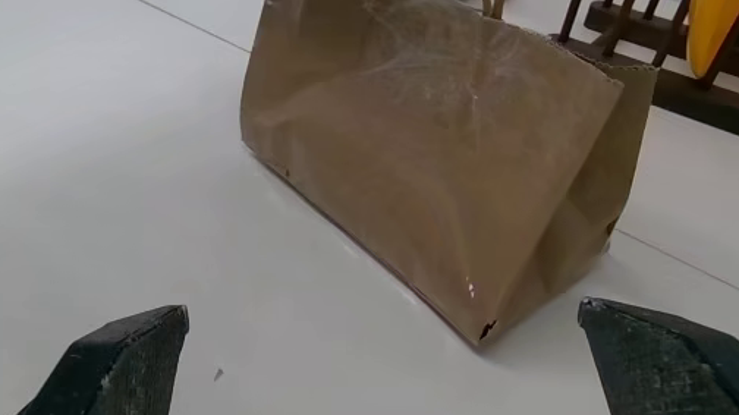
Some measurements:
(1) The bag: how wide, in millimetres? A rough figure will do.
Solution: approximately 123 millimeters
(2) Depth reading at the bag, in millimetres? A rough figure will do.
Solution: approximately 248 millimeters
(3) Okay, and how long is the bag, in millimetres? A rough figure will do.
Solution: approximately 215 millimeters
